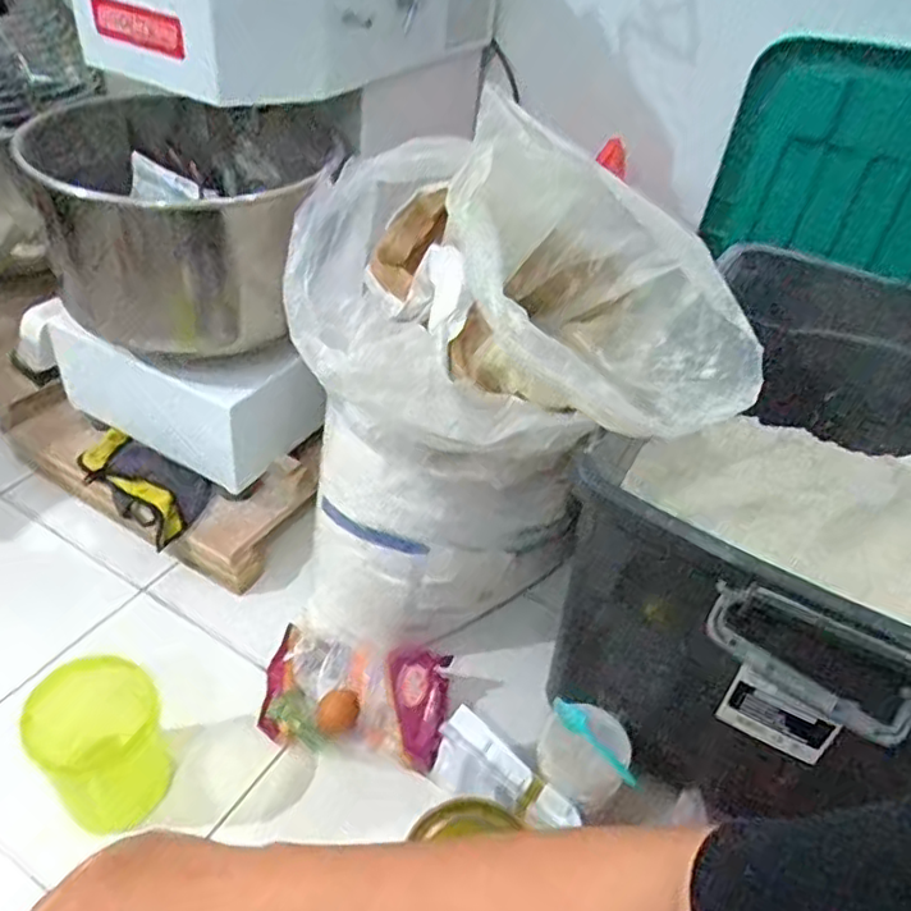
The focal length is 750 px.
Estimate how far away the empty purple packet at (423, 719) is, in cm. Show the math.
Opposite edges: (426, 649), (416, 772)
Actual size across the view ≈ 14.1 cm
Apparent size = √((426 - 416)² + (772 - 649)²) = 123 px
Distance from the camera = focal length × actual size / apparent size = 750 × 14.1 / 123 = 86.0 cm
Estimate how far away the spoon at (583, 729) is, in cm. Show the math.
Opposite edges: (560, 698), (628, 785)
Actual size across the view ≈ 11.0 cm
Apparent size = √((628 - 560)² + (785 - 698)²) = 110 px
Distance from the camera = focal length × actual size / apparent size = 750 × 11.0 / 110 = 75.0 cm
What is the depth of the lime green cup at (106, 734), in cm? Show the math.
Opposite edges: (96, 654), (97, 836)
Actual size across the view ≈ 18.2 cm
Apparent size = √((97 - 96)² + (836 - 654)²) = 182 px
Distance from the camera = focal length × actual size / apparent size = 750 × 18.2 / 182 = 75.0 cm
